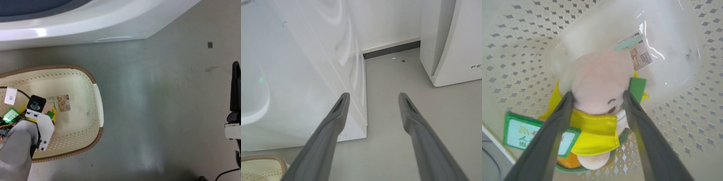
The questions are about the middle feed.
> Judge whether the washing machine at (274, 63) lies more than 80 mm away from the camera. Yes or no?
yes
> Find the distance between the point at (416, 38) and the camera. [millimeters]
around 671 mm
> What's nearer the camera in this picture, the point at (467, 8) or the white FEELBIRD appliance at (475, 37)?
the point at (467, 8)
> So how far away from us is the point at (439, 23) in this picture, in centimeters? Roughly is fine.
around 33 cm
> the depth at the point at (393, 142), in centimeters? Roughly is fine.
around 43 cm
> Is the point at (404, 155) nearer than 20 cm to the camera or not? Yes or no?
no
